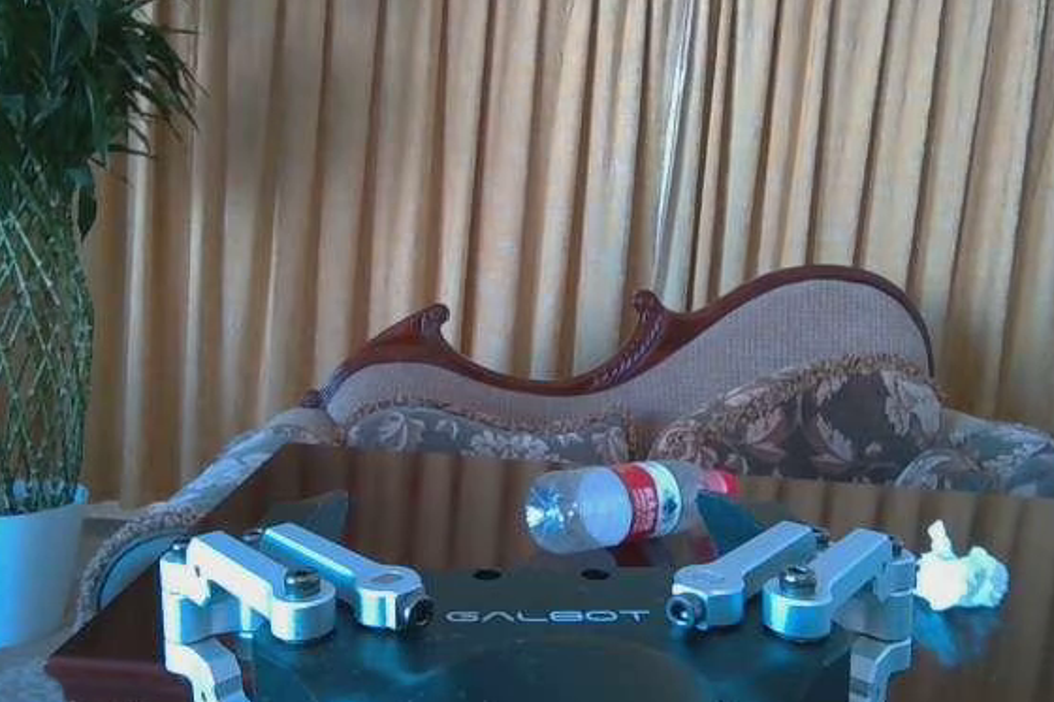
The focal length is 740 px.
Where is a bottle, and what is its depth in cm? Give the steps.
Pixel: (582, 510)
Edge pixels: (627, 464), (636, 541)
Apparent size = √((636 - 627)² + (541 - 464)²) = 78 px
Real size ≈ 6.0 cm
Depth = focal length × real size / apparent size = 740 × 6.0 / 78 = 56.9 cm
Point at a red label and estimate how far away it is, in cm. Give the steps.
Pixel: (640, 484)
Edge pixels: (633, 463), (645, 537)
Apparent size = √((645 - 633)² + (537 - 463)²) = 75 px
Real size ≈ 5.8 cm
Depth = focal length × real size / apparent size = 740 × 5.8 / 75 = 57.2 cm
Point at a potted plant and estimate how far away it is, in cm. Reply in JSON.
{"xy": [42, 68], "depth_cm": 168.2}
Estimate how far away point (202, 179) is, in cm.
244.4
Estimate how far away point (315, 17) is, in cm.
240.3
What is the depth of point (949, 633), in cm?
48.5
